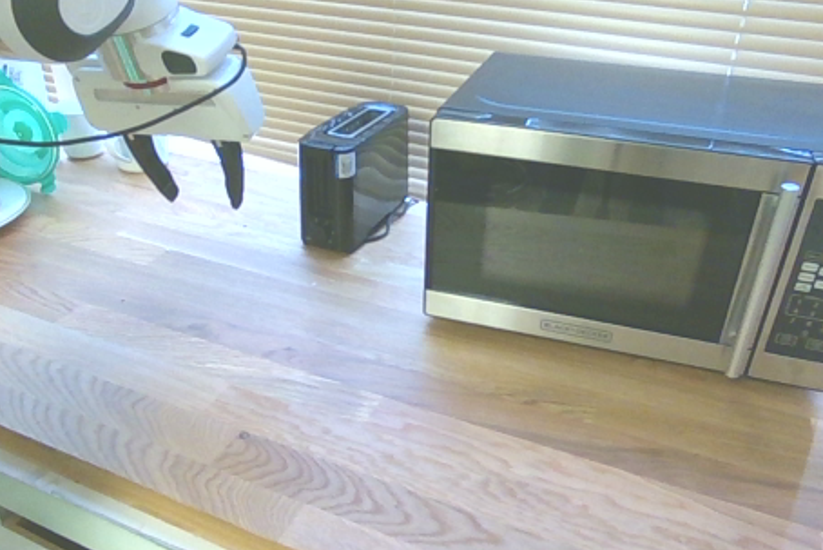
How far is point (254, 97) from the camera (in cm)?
68.9
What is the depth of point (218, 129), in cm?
70.3
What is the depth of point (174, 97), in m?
0.695
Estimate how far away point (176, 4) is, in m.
0.655
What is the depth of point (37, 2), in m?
0.521
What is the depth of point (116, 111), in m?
0.731
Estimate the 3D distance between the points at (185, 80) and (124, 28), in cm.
6.7
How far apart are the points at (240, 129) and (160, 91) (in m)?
0.086
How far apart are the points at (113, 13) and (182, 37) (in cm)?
8.1
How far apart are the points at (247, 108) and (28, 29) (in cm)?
20.0
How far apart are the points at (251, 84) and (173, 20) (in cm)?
8.7
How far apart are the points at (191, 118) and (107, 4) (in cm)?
15.5
